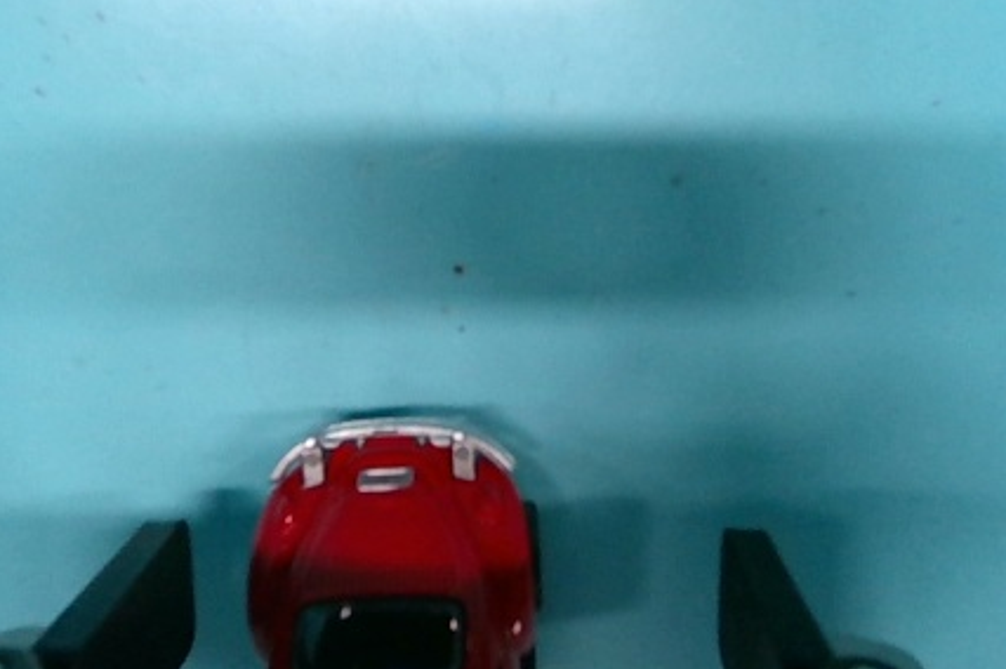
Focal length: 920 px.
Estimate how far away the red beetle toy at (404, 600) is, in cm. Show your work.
Physical size ~ 4.4 cm
Edges: (248, 600), (538, 600)
Size in pixels = 538 - 248 = 290 px
Distance = focal length * physical size / size in pixels = 920 * 4.4 / 290 = 14.0 cm
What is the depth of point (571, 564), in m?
0.164
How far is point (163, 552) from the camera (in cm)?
13.9
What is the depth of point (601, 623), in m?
0.166
